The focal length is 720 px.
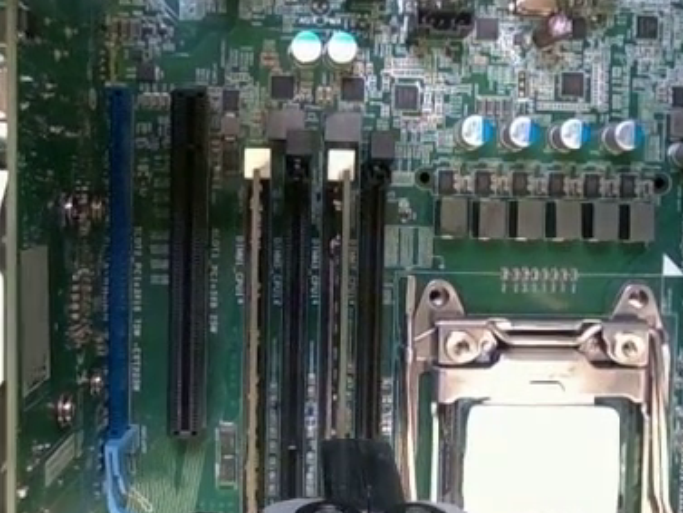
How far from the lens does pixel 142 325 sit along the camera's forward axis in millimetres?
189

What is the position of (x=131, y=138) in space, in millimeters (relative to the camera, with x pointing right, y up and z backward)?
(-56, 31, -187)

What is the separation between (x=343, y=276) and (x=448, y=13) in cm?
7.3

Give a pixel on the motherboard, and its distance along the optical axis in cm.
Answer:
[558, 71], 19.7 cm

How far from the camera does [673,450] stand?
0.674 feet

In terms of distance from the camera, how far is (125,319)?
0.619 ft

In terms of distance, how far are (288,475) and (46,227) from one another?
9.8 cm

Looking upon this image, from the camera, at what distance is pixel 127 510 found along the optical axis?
192mm

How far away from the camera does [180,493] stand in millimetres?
193

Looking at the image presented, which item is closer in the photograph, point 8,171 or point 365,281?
point 8,171

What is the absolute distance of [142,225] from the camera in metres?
0.19

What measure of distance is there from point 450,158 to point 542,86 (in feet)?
0.11

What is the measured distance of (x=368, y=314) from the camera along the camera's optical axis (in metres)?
0.19

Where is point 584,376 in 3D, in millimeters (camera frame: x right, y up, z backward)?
(65, -32, -196)

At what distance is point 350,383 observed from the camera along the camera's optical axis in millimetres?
193

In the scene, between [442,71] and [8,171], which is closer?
[8,171]

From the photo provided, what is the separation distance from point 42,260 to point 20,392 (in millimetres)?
25
